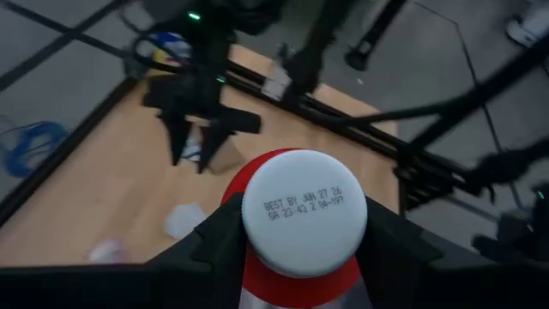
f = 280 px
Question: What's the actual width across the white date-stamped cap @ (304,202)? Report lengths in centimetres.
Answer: ~3.8 centimetres

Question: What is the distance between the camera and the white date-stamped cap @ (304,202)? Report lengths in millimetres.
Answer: ~82 millimetres

